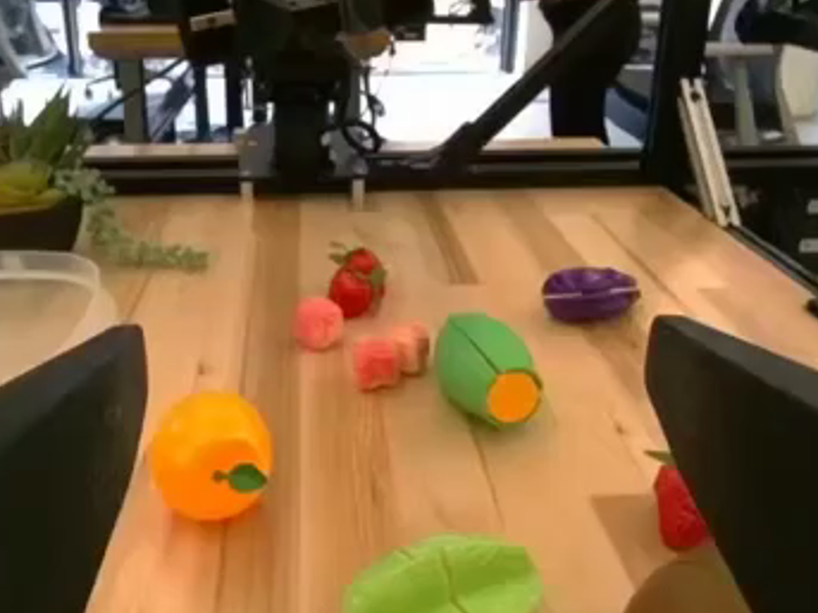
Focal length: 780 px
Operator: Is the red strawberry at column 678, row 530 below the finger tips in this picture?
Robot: Yes.
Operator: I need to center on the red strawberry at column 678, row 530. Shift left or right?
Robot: The red strawberry at column 678, row 530? right.
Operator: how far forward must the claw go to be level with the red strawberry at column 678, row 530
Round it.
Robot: 16 cm along the approach axis.
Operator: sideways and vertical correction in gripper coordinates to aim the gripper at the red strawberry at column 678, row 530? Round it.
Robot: The gripper should go 14 cm right and 17 cm down.
